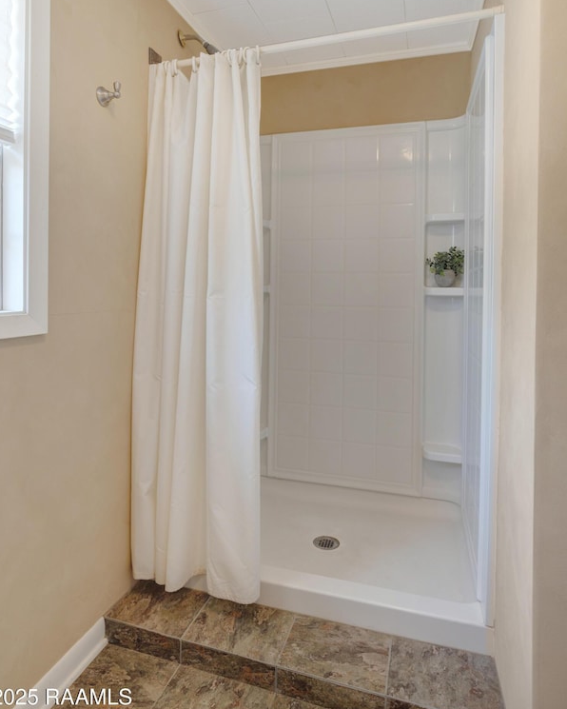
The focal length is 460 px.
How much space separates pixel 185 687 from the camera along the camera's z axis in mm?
1428

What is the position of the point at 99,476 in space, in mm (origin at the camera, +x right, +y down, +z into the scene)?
(-620, 409, 1555)

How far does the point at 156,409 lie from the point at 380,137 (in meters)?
1.78

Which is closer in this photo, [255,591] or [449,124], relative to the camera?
[255,591]

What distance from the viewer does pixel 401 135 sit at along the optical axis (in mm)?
2355

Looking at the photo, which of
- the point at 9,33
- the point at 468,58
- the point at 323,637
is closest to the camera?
the point at 9,33

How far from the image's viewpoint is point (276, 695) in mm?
1415

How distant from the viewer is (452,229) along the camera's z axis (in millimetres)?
2344

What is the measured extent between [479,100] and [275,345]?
149 centimetres

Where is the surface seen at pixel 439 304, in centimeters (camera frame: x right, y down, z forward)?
(80, -26, 238)

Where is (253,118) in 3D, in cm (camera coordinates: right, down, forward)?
(-10, -82, 160)

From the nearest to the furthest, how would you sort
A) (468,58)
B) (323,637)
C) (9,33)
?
(9,33)
(323,637)
(468,58)

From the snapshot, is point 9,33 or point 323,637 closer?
point 9,33

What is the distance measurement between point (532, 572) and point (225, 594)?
40.4 inches

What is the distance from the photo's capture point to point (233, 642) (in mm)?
1496

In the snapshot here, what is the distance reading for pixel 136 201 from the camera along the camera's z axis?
66.0 inches

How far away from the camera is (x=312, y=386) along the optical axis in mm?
2599

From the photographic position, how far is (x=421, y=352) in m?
2.40

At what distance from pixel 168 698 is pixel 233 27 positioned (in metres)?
2.61

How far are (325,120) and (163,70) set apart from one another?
3.55 feet

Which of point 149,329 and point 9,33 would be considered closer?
point 9,33

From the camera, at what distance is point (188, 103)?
1.66 meters

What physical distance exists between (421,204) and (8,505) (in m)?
2.16
